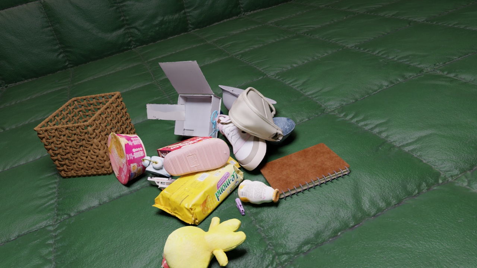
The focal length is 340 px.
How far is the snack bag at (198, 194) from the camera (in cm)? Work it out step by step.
Endpoints: (172, 215), (230, 157)
Actual size ≈ 24.1 cm
Size in pixels = √((230 − 172)² + (215 − 157)²) = 82 px
Distance = focal length × actual size ÷ size in pixels = 340 × 24.1 ÷ 82 = 99.9 cm
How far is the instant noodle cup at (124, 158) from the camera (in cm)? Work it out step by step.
Endpoints: (126, 134), (126, 184)
Actual size ≈ 17.0 cm
Size in pixels = 184 − 134 = 50 px
Distance = focal length × actual size ÷ size in pixels = 340 × 17.0 ÷ 50 = 115.6 cm
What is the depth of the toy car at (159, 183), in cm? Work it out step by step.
Endpoints: (147, 178), (174, 180)
Actual size ≈ 8.7 cm
Size in pixels = √((174 − 147)² + (180 − 178)²) = 27 px
Distance = focal length × actual size ÷ size in pixels = 340 × 8.7 ÷ 27 = 109.6 cm
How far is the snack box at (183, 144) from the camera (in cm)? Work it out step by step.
Endpoints: (158, 155), (211, 136)
Actual size ≈ 19.4 cm
Size in pixels = √((211 − 158)² + (155 − 136)²) = 56 px
Distance = focal length × actual size ÷ size in pixels = 340 × 19.4 ÷ 56 = 117.8 cm
